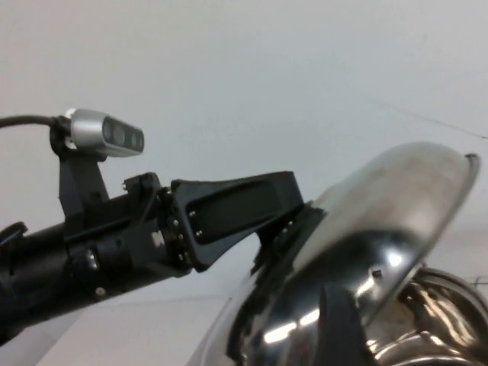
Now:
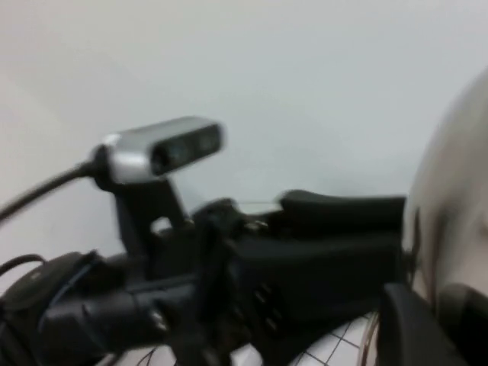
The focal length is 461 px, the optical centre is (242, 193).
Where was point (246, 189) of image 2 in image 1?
hidden
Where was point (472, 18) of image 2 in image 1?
[330, 128]
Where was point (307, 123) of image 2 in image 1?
hidden
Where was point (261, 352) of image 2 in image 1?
moved
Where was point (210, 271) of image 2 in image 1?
moved
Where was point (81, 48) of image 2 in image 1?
out of view
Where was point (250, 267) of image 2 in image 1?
moved
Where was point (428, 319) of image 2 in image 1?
on the gripper
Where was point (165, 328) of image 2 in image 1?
moved
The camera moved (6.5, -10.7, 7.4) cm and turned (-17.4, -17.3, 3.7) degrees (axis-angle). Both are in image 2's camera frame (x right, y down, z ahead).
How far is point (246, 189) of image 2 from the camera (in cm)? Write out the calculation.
Same point in image 1: hidden, so can't triangulate
Depth ≈ 101.4 cm
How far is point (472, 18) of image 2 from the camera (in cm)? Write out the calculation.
Same point in image 1: (330, 128)
Lens distortion: small
With the camera's turn undone = (330, 128) rotated by (17.4, 17.3, -3.7) degrees = (497, -58)
Parallax in y = -58 - 18 = -76 px
Pixels from centre = -58 - 193 = -251 px
Depth = (focal length · move down - pixels from centre · move ahead) / parallax = (461 · (-10.7) - (-251) · 7.4) / (-76) = (-4932.7 - (-1857.4)) / (-76) = -3075.3 / (-76) = 40.5 cm
